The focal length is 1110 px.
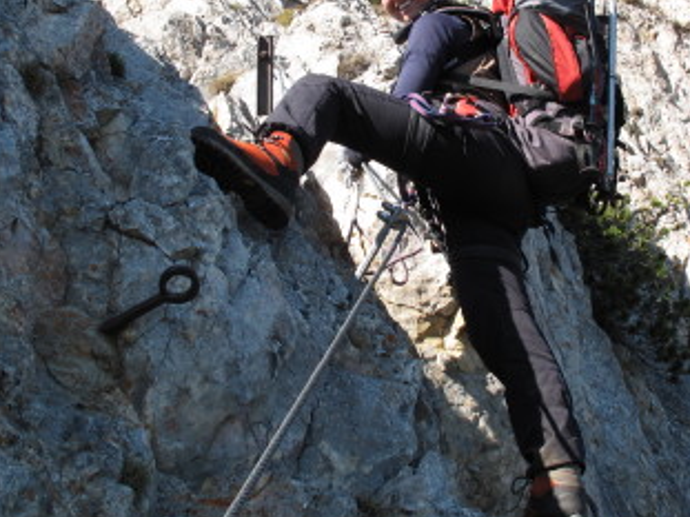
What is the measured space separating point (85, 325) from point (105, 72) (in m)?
2.74

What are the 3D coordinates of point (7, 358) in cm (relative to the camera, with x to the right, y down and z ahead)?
(-166, 49, 567)

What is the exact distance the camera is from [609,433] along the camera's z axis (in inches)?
402

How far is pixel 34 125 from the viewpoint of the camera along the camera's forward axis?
22.6 feet

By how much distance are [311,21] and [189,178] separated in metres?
4.35

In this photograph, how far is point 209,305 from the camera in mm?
6504

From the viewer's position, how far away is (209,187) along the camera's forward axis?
23.6ft

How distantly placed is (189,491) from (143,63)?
402cm

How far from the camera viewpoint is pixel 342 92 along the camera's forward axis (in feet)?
21.1

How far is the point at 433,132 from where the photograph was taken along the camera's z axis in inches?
259

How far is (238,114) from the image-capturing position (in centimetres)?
903

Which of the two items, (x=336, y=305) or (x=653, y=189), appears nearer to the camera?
(x=336, y=305)

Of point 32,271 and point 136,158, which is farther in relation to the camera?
point 136,158

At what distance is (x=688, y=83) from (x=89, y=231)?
14.0 metres

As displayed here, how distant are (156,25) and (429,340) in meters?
4.20

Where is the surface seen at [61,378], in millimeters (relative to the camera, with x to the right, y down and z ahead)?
(-1462, 610, 5911)

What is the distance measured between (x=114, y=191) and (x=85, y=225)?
53cm

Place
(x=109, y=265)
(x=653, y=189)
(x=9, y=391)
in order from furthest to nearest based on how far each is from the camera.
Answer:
(x=653, y=189), (x=109, y=265), (x=9, y=391)

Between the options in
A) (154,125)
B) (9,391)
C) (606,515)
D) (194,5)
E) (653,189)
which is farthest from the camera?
(653,189)

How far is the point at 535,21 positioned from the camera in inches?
276

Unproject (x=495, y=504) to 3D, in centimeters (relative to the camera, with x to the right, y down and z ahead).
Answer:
(104, 168, 774)

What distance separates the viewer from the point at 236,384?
21.0 feet

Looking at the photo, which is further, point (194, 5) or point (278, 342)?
point (194, 5)
